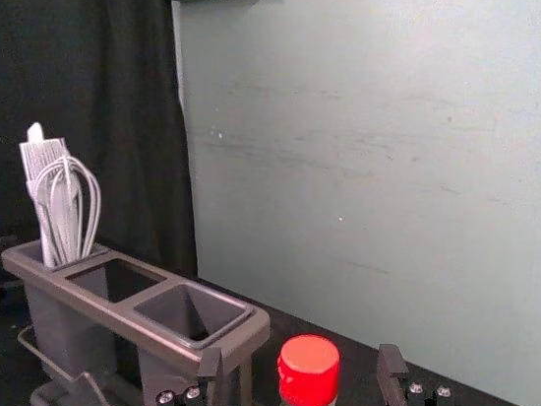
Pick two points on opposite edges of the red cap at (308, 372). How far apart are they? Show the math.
Physical size ≈ 2.9 cm
Edges: (278, 372), (337, 372)
Apparent size = 337 - 278 = 59 px
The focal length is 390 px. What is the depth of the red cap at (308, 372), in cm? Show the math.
Distance = focal length * physical size / apparent size = 390 * 2.9 / 59 = 19.2 cm
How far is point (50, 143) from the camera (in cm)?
31.1
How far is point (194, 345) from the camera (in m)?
0.203
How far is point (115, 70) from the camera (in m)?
0.856
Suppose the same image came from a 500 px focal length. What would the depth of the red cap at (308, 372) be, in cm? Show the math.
Distance = focal length * physical size / apparent size = 500 * 2.9 / 59 = 24.6 cm
